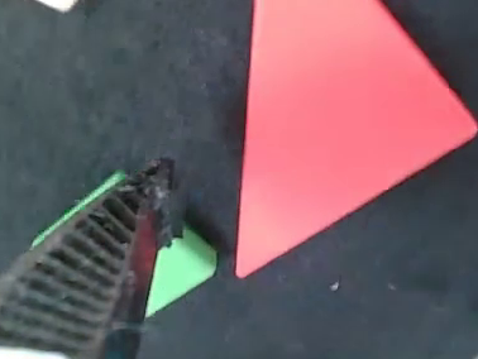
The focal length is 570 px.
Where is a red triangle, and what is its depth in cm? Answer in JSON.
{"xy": [328, 85], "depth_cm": 11.7}
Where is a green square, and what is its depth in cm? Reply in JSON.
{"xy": [170, 267], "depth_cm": 14.5}
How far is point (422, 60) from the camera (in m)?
0.113
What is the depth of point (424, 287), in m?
0.156
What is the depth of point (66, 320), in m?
0.084
